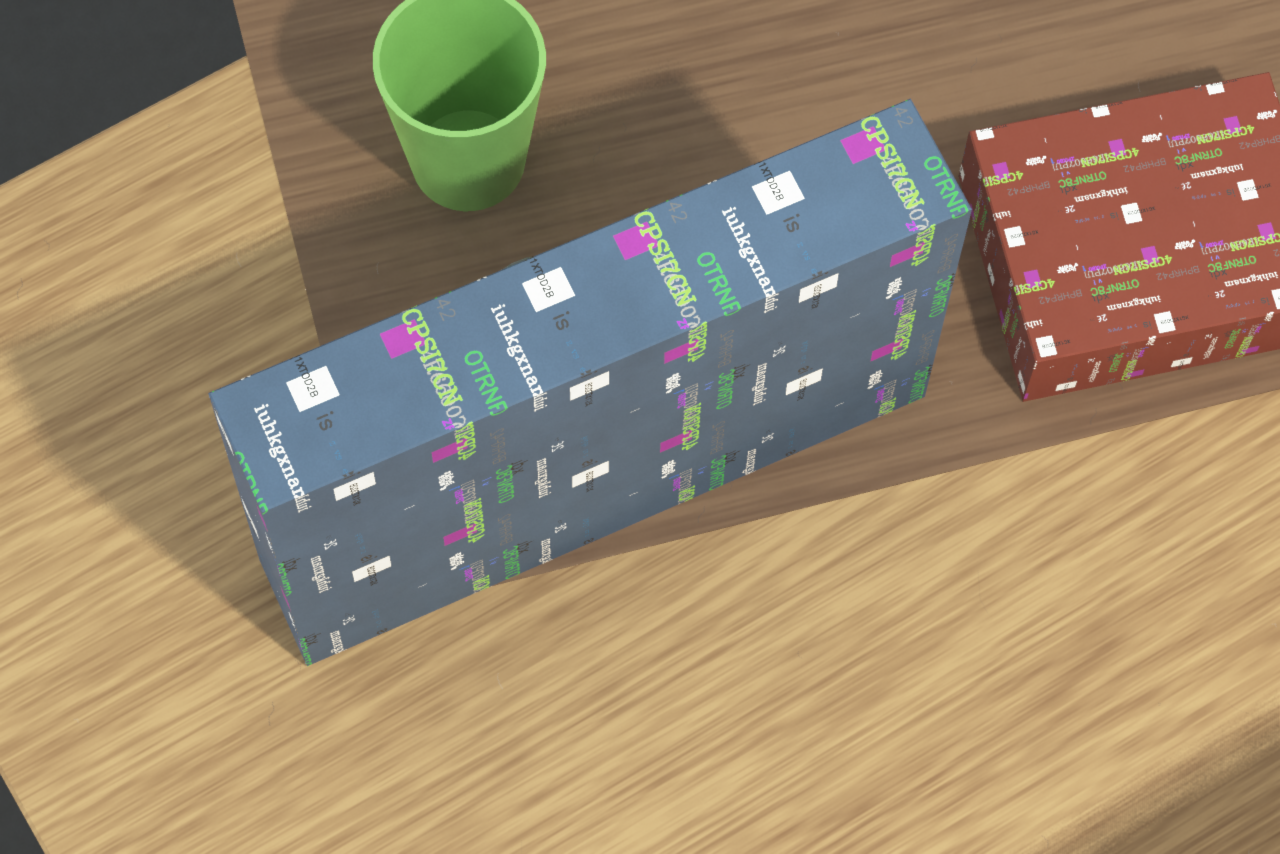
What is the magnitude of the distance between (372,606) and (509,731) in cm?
8.5

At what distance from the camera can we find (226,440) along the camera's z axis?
1.288m

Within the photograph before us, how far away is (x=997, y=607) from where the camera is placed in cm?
145.8

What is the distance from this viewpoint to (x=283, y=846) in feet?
4.644

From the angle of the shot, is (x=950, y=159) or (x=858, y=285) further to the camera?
(x=950, y=159)

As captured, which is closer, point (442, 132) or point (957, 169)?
point (442, 132)

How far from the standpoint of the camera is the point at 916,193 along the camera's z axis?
1.304 metres

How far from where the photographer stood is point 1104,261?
146.5 cm

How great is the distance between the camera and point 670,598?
1.458 meters

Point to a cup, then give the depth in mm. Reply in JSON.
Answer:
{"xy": [462, 90], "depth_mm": 1524}

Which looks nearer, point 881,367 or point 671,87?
point 881,367

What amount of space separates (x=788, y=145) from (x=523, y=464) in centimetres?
27.9

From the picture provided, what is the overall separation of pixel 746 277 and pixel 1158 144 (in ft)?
0.938

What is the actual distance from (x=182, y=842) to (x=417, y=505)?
20.7 cm

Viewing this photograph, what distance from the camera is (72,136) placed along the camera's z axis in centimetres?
225.1

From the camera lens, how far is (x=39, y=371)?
4.903ft

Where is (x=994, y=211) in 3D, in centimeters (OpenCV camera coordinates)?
(16.1, -9.8, 147.4)

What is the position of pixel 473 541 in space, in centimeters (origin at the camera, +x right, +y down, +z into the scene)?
(-7.1, 4.9, 139.3)
